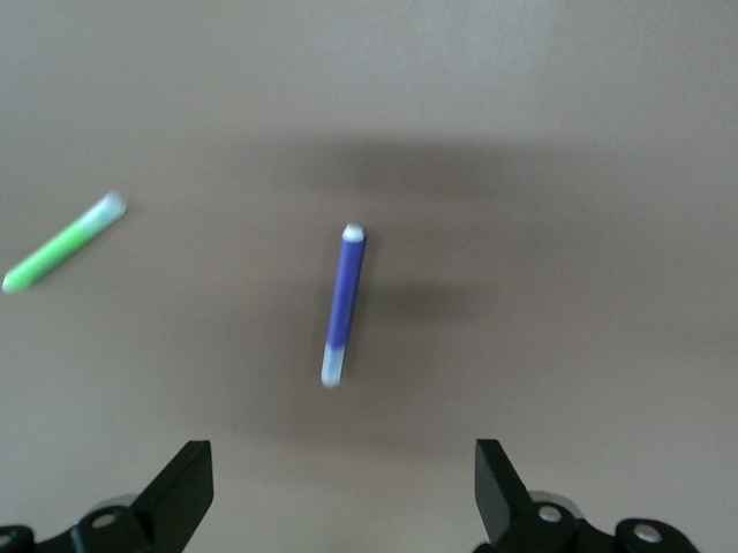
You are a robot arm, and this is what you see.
What direction, left or right, puts the gripper in line with the green pen @ (106,212)?
Going by the photo, left.
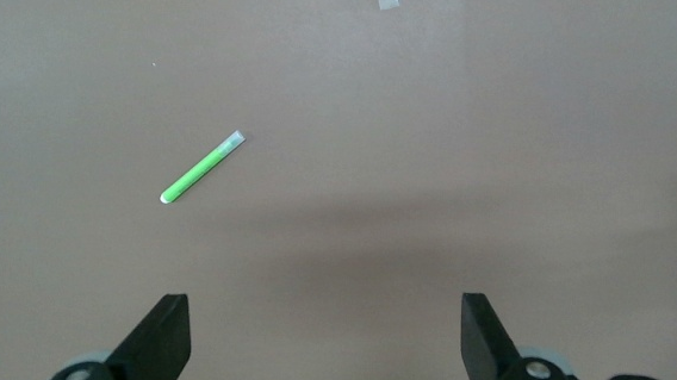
What direction, left or right, puts the gripper in line with the green pen @ (225,148)?
Going by the photo, left.
